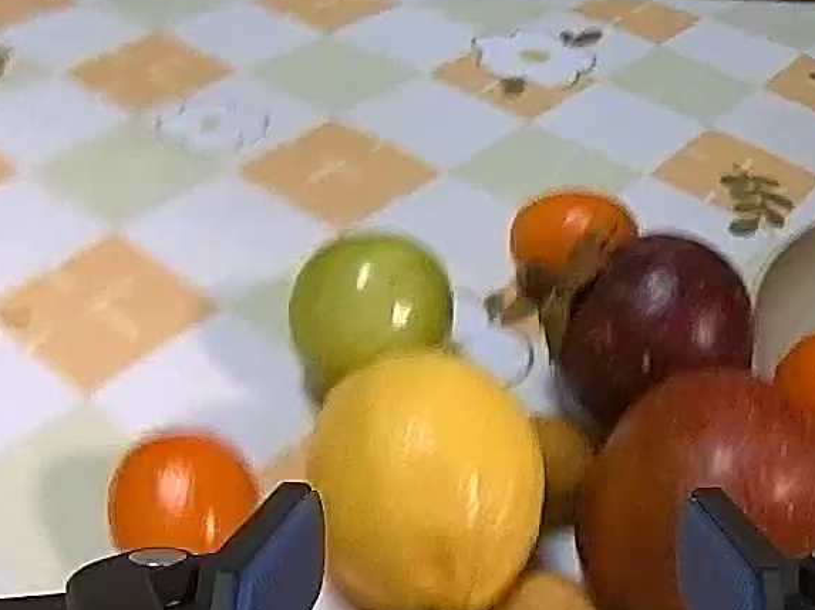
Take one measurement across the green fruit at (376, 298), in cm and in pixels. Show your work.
Physical size ≈ 4.7 cm
Endpoints: (290, 337), (445, 269)
Size in pixels = sqrt((445 - 290)^2 + (337 - 269)^2) = 169 px
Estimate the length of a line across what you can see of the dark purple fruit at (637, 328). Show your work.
Physical size ≈ 5.6 cm
Endpoints: (555, 370), (740, 277)
Size in pixels = sqrt((740 - 555)^2 + (370 - 277)^2) = 207 px
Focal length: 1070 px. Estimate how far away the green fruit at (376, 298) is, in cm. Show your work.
Depth = focal length * physical size / size in pixels = 1070 * 4.7 / 169 = 29.8 cm
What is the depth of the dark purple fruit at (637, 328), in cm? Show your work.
Depth = focal length * physical size / size in pixels = 1070 * 5.6 / 207 = 28.9 cm
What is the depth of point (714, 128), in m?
0.456
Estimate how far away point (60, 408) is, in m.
0.286
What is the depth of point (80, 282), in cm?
32.9
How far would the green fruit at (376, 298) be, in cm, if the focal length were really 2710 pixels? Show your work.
Depth = focal length * physical size / size in pixels = 2710 * 4.7 / 169 = 75.4 cm
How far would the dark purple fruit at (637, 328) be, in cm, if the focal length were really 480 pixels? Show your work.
Depth = focal length * physical size / size in pixels = 480 * 5.6 / 207 = 13.0 cm
